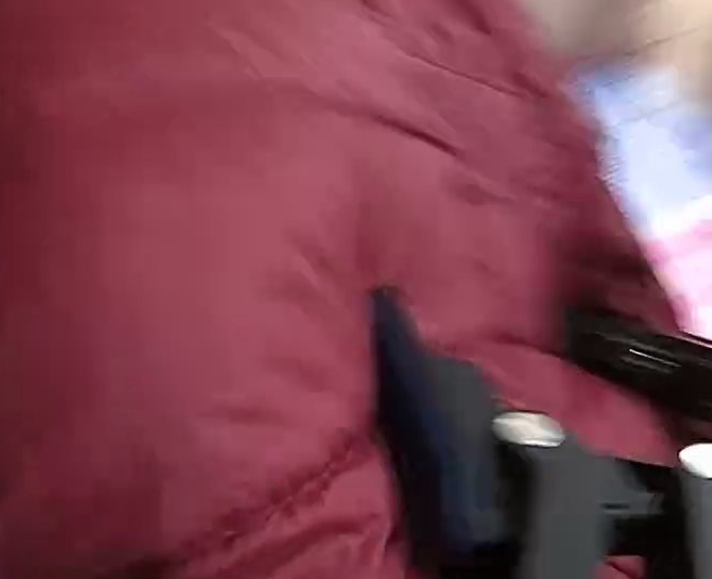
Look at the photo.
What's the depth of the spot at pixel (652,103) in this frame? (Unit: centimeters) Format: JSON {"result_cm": 70.9}
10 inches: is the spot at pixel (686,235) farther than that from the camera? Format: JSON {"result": true}
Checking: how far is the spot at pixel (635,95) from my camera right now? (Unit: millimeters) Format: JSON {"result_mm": 712}
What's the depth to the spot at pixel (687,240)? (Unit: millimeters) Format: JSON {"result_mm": 619}
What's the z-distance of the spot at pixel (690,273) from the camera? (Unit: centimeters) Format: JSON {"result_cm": 57.3}
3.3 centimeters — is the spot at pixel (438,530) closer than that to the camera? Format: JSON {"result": false}
